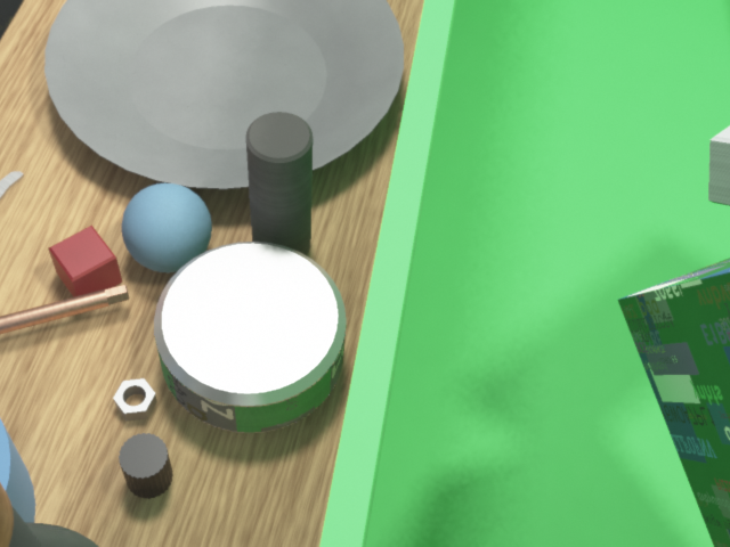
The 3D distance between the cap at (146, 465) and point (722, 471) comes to 23.3 cm.
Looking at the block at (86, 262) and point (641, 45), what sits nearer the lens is the block at (86, 262).
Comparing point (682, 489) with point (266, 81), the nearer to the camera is point (682, 489).
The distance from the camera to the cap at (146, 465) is 44.1 cm.
